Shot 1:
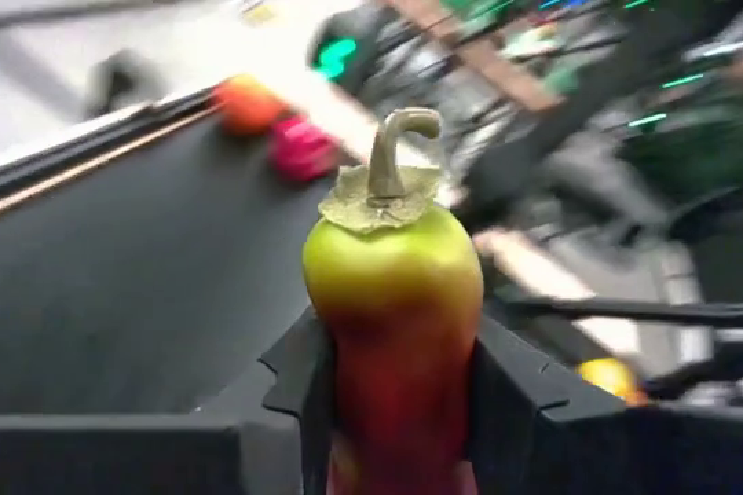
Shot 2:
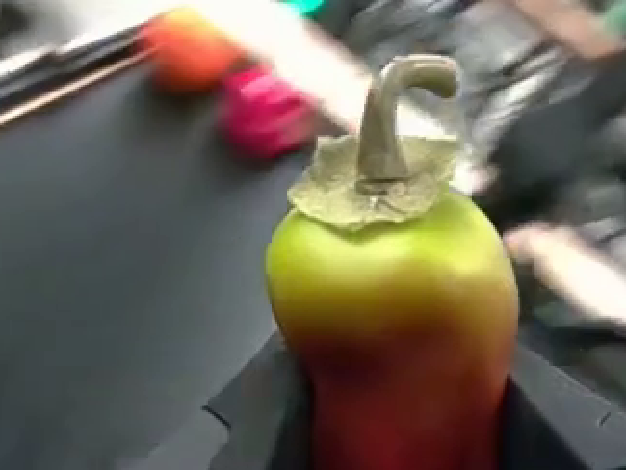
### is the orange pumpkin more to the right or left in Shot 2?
left

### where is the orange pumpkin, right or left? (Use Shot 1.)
left

